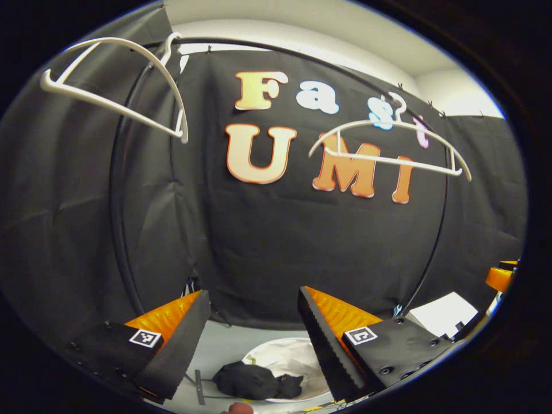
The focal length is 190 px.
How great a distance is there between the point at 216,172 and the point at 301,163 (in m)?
0.424

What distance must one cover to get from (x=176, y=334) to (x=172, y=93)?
1.127 metres

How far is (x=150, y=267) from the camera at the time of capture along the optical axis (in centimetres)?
62.3

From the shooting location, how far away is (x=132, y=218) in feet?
1.837

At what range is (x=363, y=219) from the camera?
2.854ft

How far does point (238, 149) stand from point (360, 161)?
1.993 feet

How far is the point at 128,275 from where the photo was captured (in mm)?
488

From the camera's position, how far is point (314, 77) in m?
0.765

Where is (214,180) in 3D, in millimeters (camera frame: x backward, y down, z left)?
(-888, -153, 311)

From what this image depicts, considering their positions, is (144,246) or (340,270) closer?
(144,246)

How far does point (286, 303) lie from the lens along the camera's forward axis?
101.1 centimetres

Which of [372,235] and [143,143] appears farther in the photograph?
[372,235]

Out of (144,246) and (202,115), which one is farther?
(202,115)

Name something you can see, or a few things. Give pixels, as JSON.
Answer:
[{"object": "black curved rail", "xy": [287, 51]}, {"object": "white round laundry hamper", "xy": [287, 356]}]

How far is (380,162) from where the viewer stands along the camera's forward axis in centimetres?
82.2

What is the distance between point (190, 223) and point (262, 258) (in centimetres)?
43.4

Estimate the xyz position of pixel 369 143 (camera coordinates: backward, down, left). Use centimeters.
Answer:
(-81.3, -36.7, -49.2)

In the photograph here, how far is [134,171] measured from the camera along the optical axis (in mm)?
563
